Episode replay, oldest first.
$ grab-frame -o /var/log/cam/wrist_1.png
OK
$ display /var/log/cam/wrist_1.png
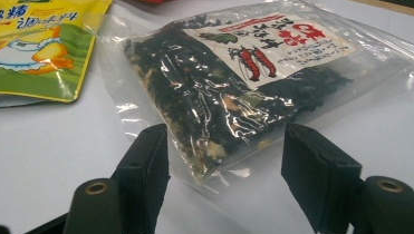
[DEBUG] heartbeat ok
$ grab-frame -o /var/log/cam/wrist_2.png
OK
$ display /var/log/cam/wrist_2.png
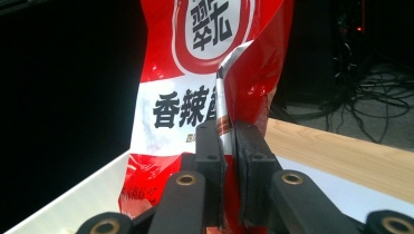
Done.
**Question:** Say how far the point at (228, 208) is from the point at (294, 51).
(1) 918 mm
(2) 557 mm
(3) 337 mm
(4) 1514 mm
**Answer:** (4)

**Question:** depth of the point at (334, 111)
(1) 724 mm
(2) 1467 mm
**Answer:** (2)

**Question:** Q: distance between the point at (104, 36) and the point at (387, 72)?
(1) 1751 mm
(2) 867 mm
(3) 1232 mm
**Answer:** (1)

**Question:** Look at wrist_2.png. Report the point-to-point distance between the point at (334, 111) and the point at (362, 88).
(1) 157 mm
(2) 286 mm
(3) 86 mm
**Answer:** (2)

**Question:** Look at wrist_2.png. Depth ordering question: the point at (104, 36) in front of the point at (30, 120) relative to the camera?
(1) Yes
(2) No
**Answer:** (2)

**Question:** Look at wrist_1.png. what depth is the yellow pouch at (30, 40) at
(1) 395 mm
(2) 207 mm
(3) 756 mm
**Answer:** (2)

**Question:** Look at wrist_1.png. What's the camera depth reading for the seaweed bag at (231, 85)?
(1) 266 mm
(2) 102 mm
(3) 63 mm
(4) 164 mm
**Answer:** (4)

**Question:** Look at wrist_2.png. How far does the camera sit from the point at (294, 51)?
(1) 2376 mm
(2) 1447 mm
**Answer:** (2)

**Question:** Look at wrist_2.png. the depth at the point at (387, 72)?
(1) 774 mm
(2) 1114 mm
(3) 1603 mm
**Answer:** (3)

